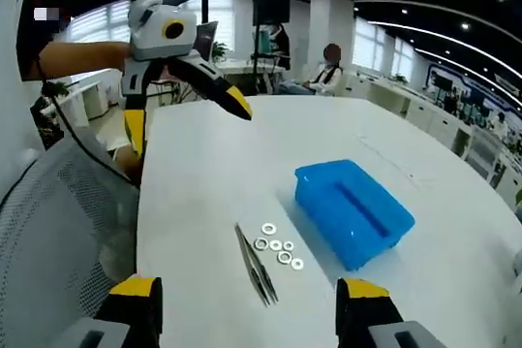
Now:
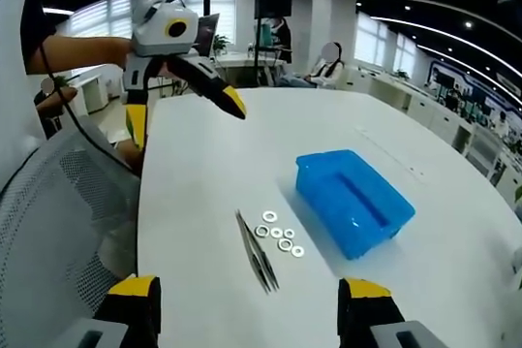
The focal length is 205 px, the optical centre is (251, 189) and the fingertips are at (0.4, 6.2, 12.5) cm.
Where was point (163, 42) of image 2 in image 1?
[160, 44]
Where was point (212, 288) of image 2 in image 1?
[211, 301]
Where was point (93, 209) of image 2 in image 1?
[92, 219]
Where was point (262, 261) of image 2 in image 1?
[261, 274]
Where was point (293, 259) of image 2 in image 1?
[293, 272]
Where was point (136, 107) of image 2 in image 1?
[134, 112]
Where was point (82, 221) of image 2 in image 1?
[82, 230]
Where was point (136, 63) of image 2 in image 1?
[134, 67]
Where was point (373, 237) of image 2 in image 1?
[373, 248]
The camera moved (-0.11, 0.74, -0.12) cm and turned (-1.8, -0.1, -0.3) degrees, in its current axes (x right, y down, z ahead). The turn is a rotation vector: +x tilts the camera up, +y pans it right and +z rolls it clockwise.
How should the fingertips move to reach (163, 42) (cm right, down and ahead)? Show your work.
Same point in image 1: (160, 44)
Lens distortion: too large to triangulate
Depth ~ 17.8 cm
Right of the camera ~ -10.4 cm
Down from the camera ~ -17.2 cm
Offset = (right, down, depth) - fingertips = (-10.4, -17.2, 17.8) - (0.4, 6.2, 12.5) = (-10.8, -23.4, 5.3) cm
If I closed now, would that point be between the fingertips? no
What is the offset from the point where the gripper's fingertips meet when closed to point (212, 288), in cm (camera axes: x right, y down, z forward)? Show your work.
Same point in image 1: (211, 301)
Lens distortion: too large to triangulate
Depth ~ 19.8 cm
Right of the camera ~ -4.2 cm
Down from the camera ~ 10.6 cm
Offset = (right, down, depth) - fingertips = (-4.2, 10.6, 19.8) - (0.4, 6.2, 12.5) = (-4.6, 4.4, 7.3) cm
If I closed now, would that point be between the fingertips? no
